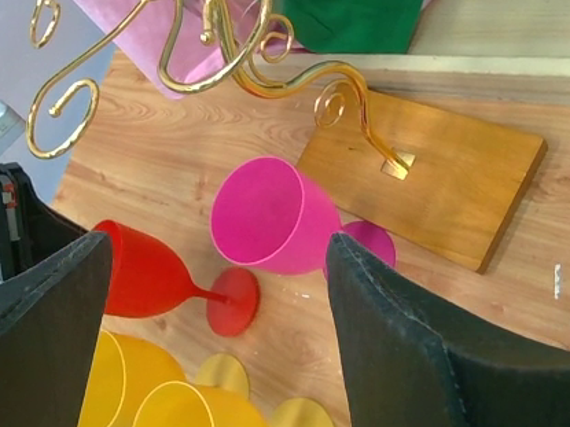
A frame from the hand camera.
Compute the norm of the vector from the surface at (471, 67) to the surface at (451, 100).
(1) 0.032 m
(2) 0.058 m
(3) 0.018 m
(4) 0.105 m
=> 2
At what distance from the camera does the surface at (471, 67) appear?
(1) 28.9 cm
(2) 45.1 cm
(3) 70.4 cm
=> 2
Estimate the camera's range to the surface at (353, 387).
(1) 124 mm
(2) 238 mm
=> 1
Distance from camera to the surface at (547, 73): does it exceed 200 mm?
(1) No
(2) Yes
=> 2
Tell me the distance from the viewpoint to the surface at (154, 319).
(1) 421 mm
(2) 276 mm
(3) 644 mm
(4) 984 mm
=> 3
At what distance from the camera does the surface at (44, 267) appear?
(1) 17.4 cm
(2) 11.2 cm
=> 2
